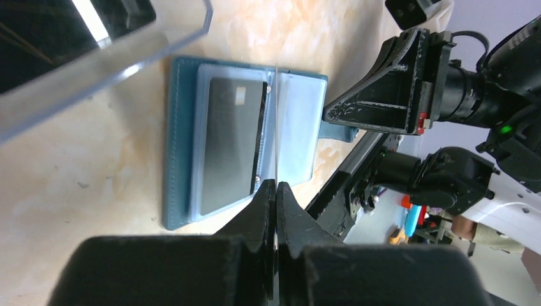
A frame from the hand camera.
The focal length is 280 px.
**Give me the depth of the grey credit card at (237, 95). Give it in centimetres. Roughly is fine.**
18 cm

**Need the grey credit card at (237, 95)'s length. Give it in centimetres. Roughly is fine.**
9 cm

